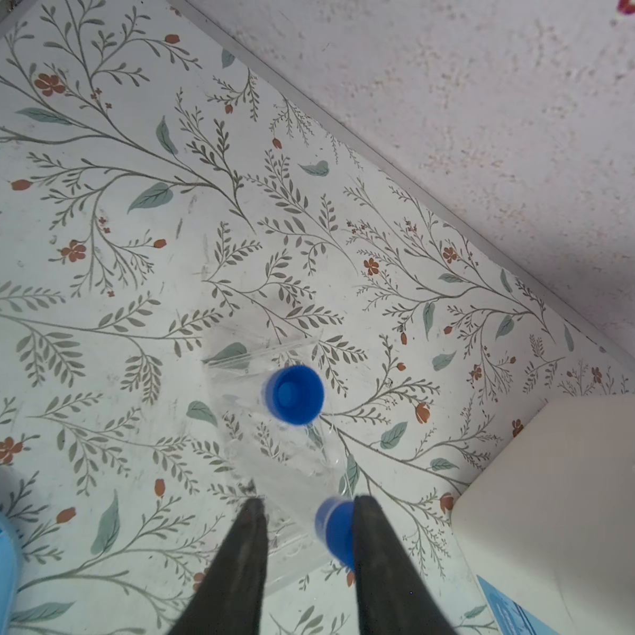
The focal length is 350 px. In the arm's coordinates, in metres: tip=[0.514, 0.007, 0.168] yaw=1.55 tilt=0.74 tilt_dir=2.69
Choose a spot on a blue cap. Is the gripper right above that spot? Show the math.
Blue cap: pixel (292, 387)
Spot straight below the gripper: (224, 439)
Error right in the picture ≈ -0.005 m, after correcting for the viewing angle (in raw pixels, the point is right of the landing spot)
Error up in the picture ≈ 0.032 m
Picture right, in the arm's axes = (cos(yaw), sin(yaw)) = (cos(1.55), sin(1.55)) = (0.021, 1.000)
Picture up, in the arm's axes = (-sin(yaw), cos(yaw)) = (-1.000, 0.021)
Move = error right × picture right + error up × picture up = -0.005 × (0.021, 1.000) + 0.032 × (-1.000, 0.021) = (-0.032, -0.004) m
Goal = tip + move = (0.514, 0.007) + (-0.032, -0.004) = (0.482, 0.003) m
Length of the move = √((-0.032)² + (-0.004)²) = 0.032 m
Lined up (within 0.02 m)? 0.032 ≥ 0.02, so no
